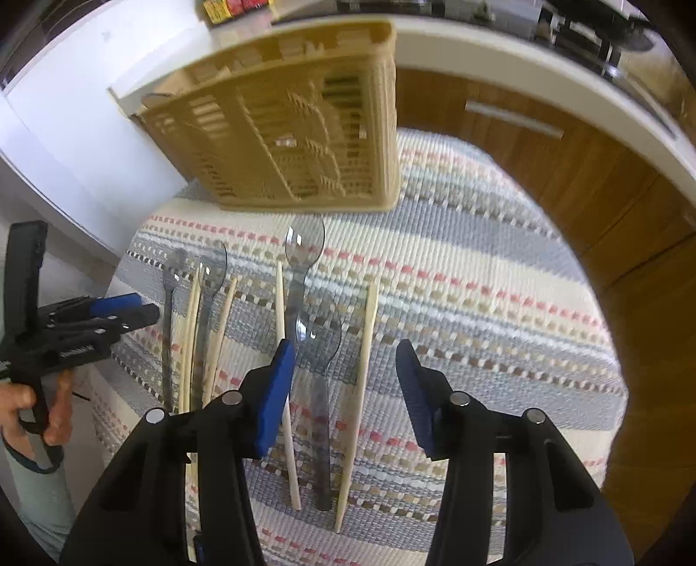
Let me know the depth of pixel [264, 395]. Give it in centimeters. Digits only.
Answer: 8.3
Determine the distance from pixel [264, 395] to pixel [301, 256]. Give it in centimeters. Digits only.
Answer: 15.8
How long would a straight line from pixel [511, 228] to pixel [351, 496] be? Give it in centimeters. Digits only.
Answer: 25.9
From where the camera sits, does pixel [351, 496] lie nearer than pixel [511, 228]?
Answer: Yes.
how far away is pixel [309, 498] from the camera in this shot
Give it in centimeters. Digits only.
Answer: 15.9
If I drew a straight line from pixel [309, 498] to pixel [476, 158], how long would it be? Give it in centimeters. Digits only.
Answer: 36.1
